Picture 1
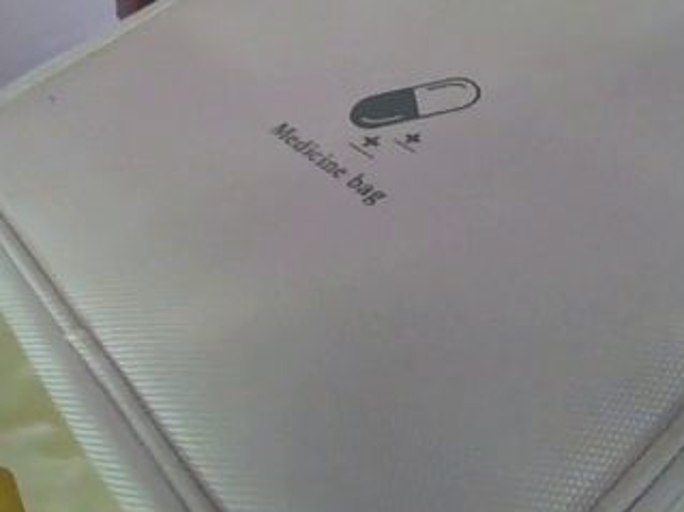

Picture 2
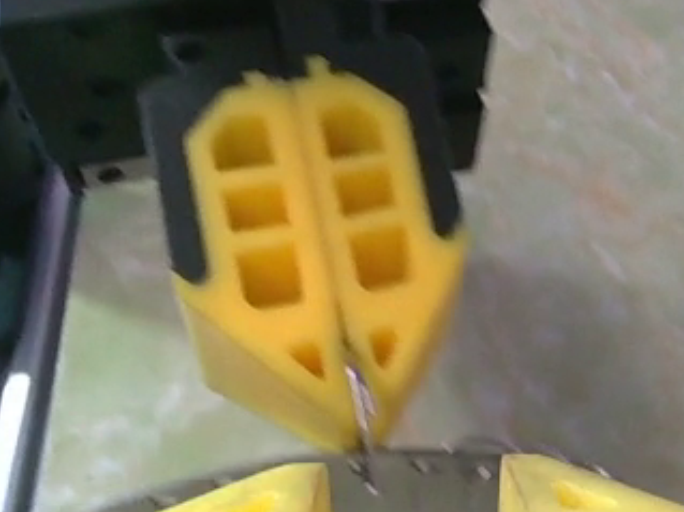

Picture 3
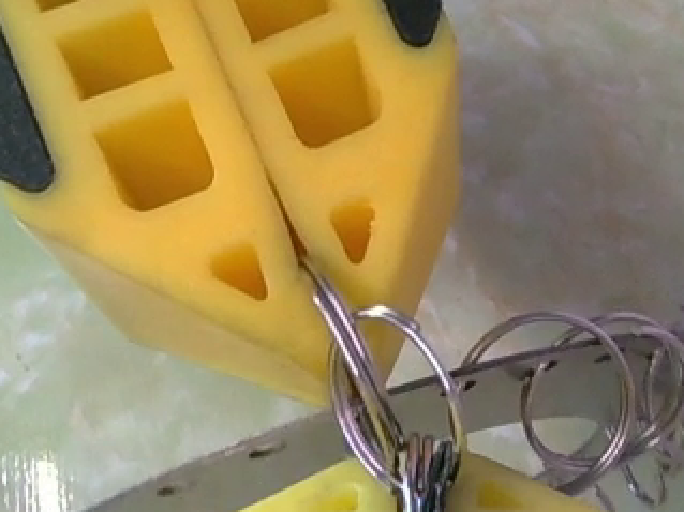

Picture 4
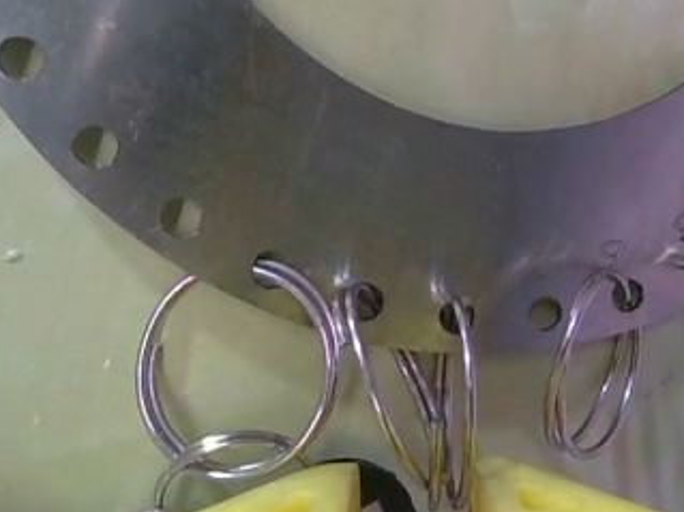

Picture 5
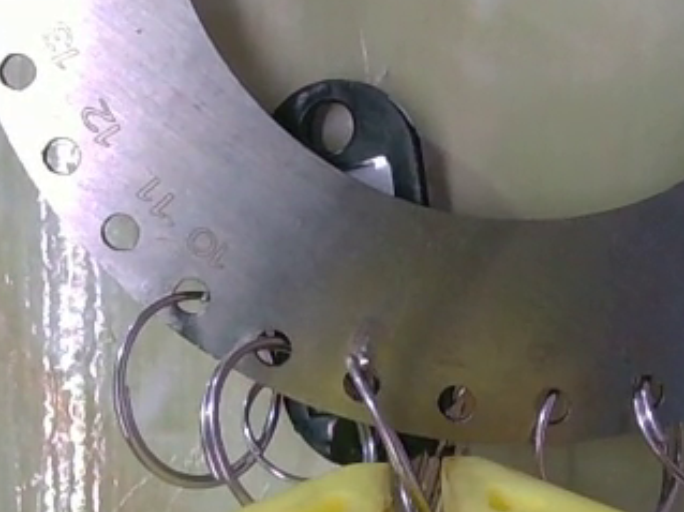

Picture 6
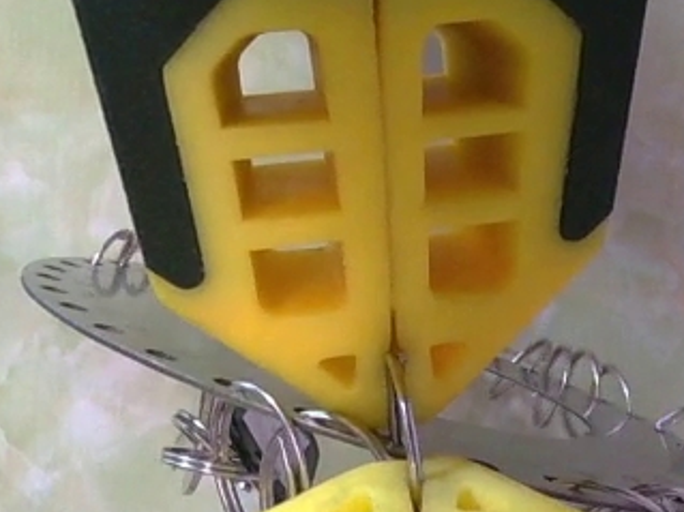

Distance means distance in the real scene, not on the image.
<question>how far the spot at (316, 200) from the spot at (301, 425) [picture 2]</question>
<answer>38 mm</answer>
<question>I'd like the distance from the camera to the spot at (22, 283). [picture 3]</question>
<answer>349 mm</answer>
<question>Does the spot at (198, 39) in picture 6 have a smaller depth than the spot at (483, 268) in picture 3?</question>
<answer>Yes</answer>
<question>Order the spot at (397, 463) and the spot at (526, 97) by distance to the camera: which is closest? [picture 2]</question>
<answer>The spot at (397, 463)</answer>
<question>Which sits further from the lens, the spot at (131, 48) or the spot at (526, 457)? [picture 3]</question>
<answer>The spot at (526, 457)</answer>
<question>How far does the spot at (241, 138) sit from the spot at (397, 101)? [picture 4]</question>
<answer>19 mm</answer>
